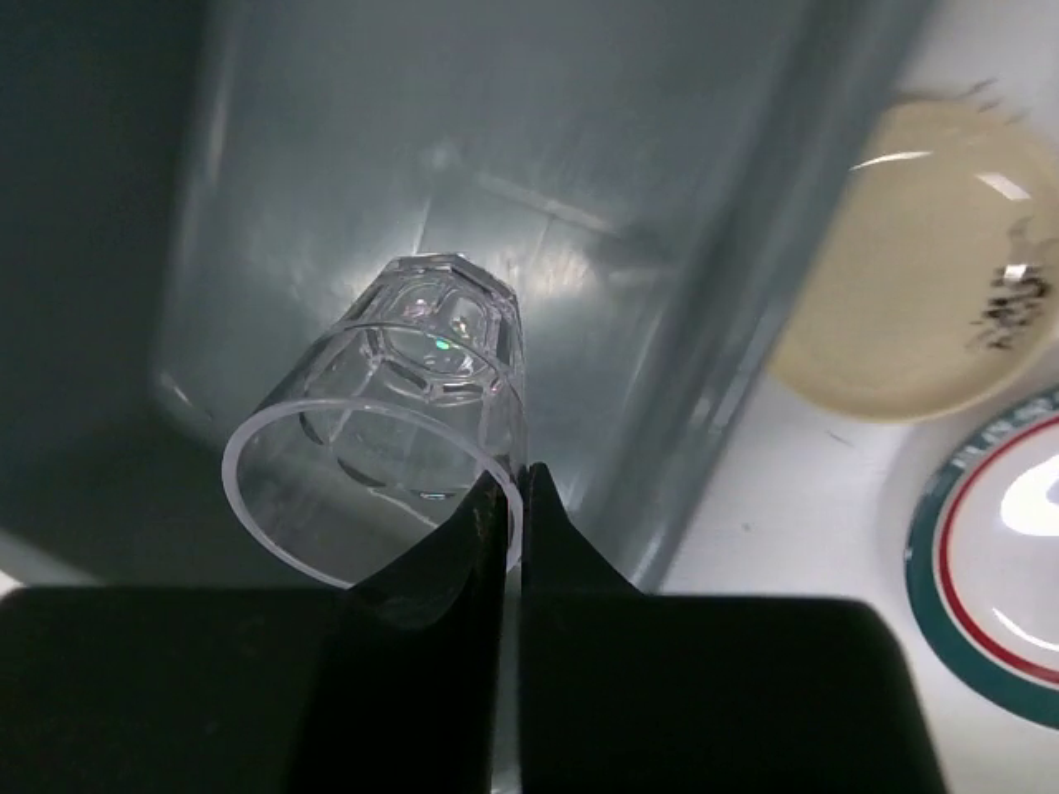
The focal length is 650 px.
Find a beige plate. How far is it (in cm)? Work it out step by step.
Pixel: (929, 305)
Edges: (881, 419), (1006, 124)
Apparent size = √((1006 - 881)² + (419 - 124)²) = 320 px
True size ≈ 14.8 cm
Distance = focal length · true size / apparent size = 650 · 14.8 / 320 = 30.1 cm
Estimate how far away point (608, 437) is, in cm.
37.9
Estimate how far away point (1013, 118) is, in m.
0.295
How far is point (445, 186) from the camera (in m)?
0.364
